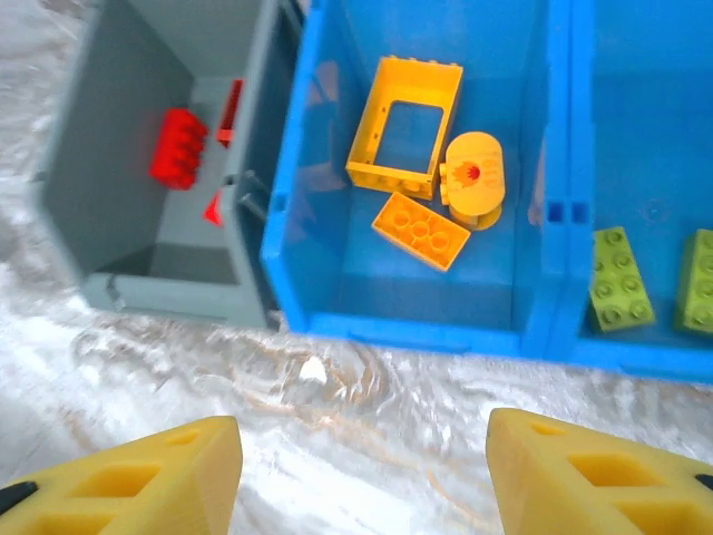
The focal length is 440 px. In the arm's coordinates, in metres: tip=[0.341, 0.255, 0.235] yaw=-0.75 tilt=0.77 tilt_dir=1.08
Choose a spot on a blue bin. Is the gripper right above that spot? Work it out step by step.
Blue bin: pixel (412, 329)
Where the gripper would land: (440, 410)
Gap right in the picture ≈ -0.009 m
Gap up in the picture ≈ 0.048 m
Picture right, in the arm's axes = (cos(yaw), sin(yaw)) = (cos(-0.75), sin(-0.75)) = (0.732, -0.682)
Picture up, in the arm's axes = (-sin(yaw), cos(yaw)) = (0.682, 0.732)
Move = gap right × picture right + gap up × picture up = -0.009 × (0.732, -0.682) + 0.048 × (0.682, 0.732) = (0.026, 0.041) m
Goal = tip + move = (0.341, 0.255) + (0.026, 0.041) = (0.367, 0.296) m
Distance to move = √(0.026² + 0.041²) = 0.049 m
Lined up (within 0.02 m)? 0.049 ≥ 0.02, so no
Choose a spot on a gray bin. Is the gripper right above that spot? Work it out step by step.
Gray bin: pixel (167, 295)
Where the gripper would land: (440, 410)
Gap right in the picture ≈ -0.178 m
Gap up in the picture ≈ 0.078 m
Picture right, in the arm's axes = (cos(yaw), sin(yaw)) = (cos(-0.75), sin(-0.75)) = (0.732, -0.682)
Picture up, in the arm's axes = (-sin(yaw), cos(yaw)) = (0.682, 0.732)
Move = gap right × picture right + gap up × picture up = -0.178 × (0.732, -0.682) + 0.078 × (0.682, 0.732) = (-0.077, 0.178) m
Goal = tip + move = (0.341, 0.255) + (-0.077, 0.178) = (0.264, 0.433) m
Distance to move = √((-0.077)² + 0.178²) = 0.194 m
Lined up (within 0.02 m)? 0.194 ≥ 0.02, so no
